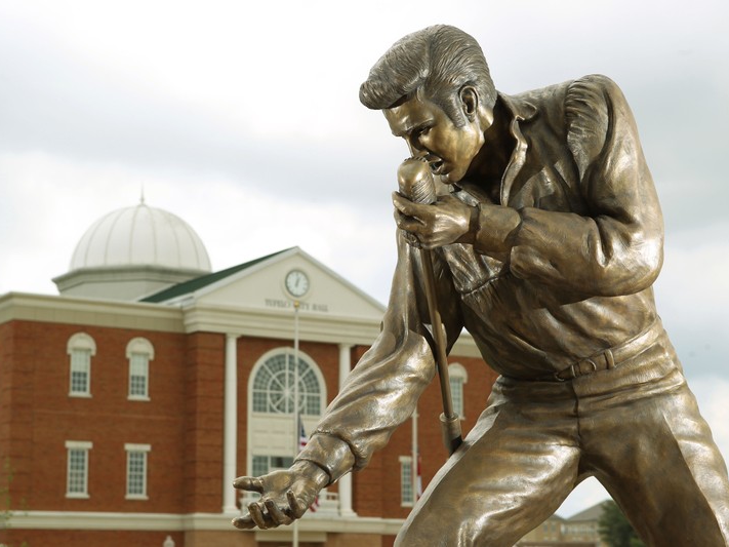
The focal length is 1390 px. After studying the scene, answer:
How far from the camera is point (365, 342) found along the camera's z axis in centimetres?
4941

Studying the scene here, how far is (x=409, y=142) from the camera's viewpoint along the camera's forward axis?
4.27 meters

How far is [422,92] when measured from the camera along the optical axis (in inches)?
165

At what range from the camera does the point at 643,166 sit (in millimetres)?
4354

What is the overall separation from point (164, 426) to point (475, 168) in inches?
1705

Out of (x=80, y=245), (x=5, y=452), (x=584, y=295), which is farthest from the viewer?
(x=80, y=245)

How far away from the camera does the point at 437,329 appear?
4.54m

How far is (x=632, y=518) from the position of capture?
4658mm

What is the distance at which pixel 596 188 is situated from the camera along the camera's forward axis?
170 inches

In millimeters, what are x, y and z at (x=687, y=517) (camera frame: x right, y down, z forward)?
(1035, 782, 4439)

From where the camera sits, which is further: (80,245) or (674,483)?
(80,245)

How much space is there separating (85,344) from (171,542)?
23.3 ft

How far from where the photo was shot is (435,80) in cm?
420

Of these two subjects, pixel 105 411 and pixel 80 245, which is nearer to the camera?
pixel 105 411

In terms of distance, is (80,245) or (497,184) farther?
(80,245)

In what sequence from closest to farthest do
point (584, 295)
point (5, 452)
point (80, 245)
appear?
point (584, 295) → point (5, 452) → point (80, 245)

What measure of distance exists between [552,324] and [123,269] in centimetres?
4985

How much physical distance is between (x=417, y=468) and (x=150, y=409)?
363 inches

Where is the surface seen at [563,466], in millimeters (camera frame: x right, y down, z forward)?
(652, 632, 4542)

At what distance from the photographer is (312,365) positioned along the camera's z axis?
48847 mm

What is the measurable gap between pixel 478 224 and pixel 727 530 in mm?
1332

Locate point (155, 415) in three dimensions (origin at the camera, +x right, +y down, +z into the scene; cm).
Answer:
(-706, 478, 4679)

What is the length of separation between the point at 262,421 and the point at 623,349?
1716 inches
